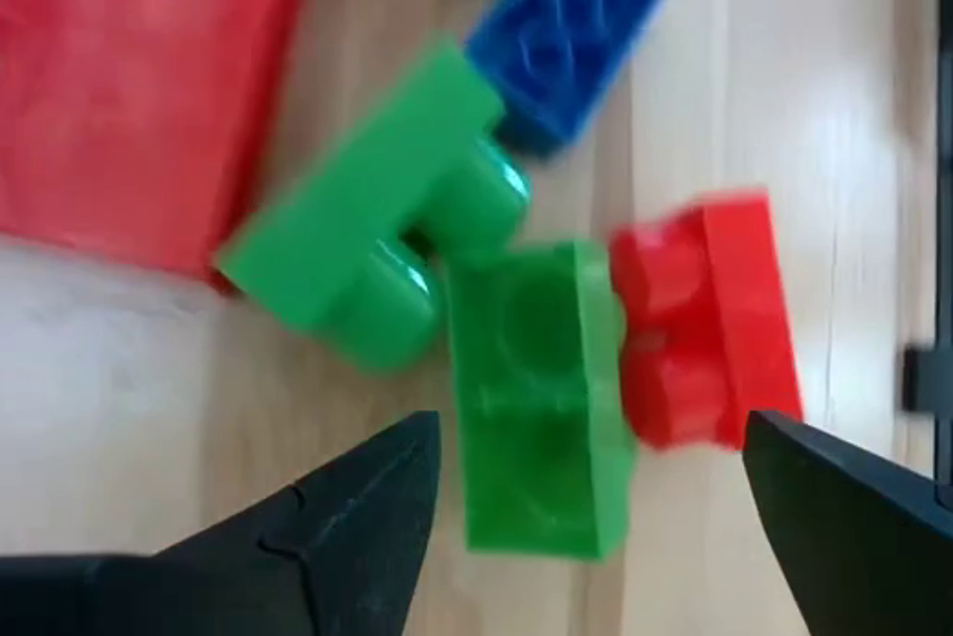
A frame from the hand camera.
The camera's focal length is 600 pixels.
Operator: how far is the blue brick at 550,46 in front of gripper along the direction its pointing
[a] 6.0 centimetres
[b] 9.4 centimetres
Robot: a
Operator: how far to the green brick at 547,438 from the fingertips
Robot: 1.4 centimetres
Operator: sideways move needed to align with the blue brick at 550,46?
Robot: Left 1.0 centimetres
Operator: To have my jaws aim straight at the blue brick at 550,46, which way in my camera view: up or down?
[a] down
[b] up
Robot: b
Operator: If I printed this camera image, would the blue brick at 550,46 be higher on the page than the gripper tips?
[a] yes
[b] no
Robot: a
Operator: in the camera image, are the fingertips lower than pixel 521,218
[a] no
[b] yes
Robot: b
